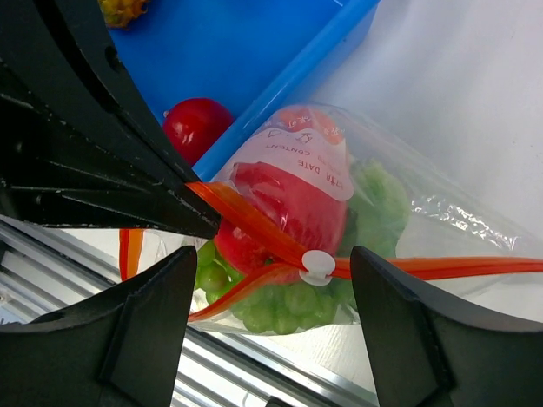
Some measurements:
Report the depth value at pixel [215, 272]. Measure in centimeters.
Estimated at 18.4 centimeters.
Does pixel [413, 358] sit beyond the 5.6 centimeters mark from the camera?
Yes
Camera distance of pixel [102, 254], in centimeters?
It's 43.5 centimeters away.
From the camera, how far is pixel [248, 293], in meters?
The camera is 0.176 meters from pixel [248, 293].
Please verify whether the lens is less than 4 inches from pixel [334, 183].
No
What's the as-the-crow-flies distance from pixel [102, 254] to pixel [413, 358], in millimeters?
Around 435 millimeters, point to point.
